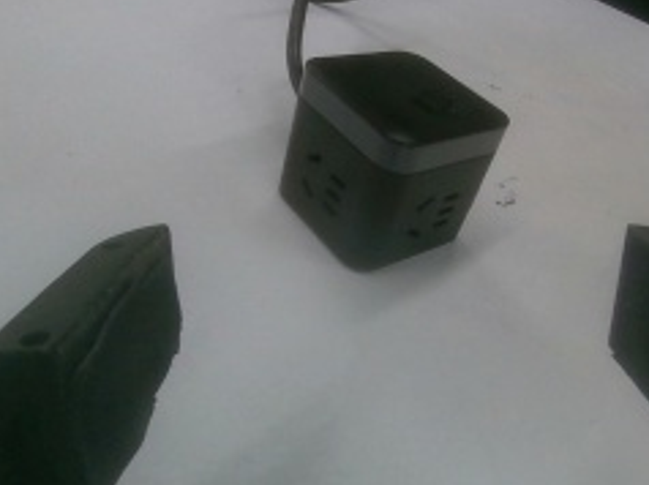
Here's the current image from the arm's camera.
The estimated width of the black cube-shaped power socket located at (396, 134) is 7.3 centimetres.
Seen from the camera, the black cube-shaped power socket located at (396, 134) lies at a depth of 18.4 centimetres.
